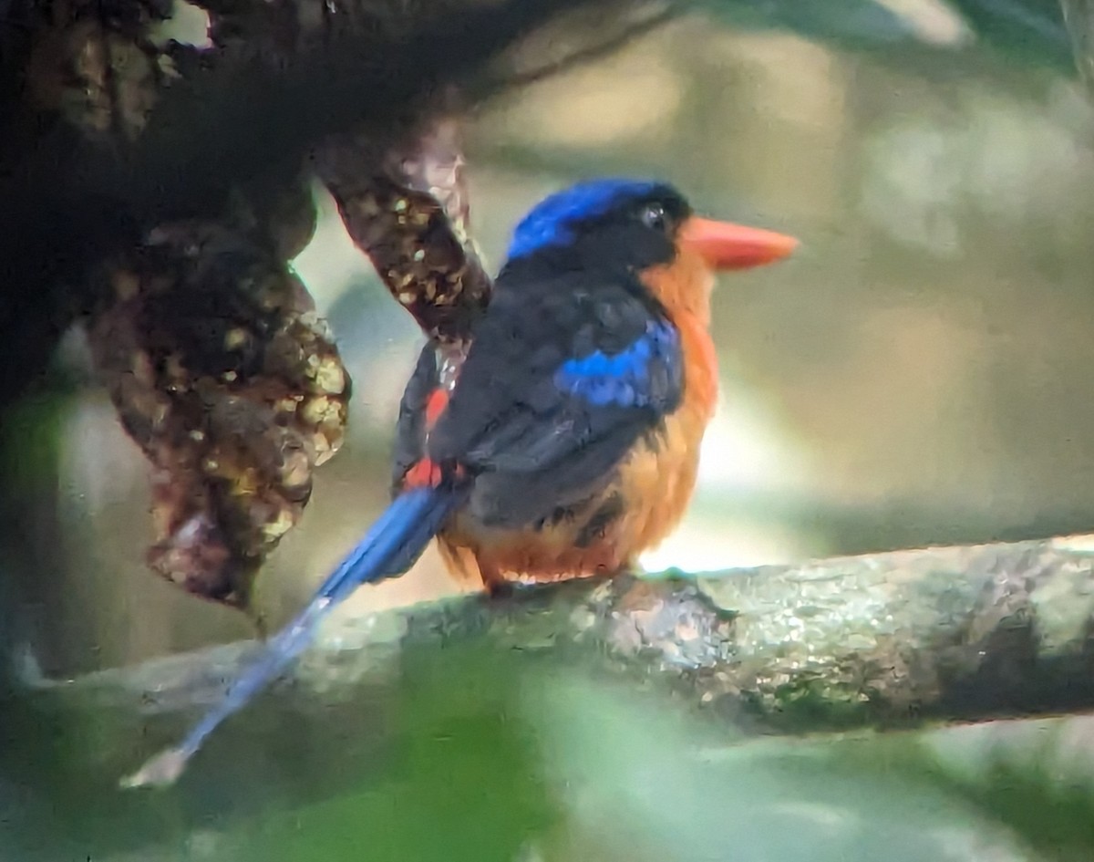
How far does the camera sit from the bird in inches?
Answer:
19.3 in
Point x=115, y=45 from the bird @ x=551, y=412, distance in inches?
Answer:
6.9 in
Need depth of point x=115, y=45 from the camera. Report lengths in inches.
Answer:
20.5 in
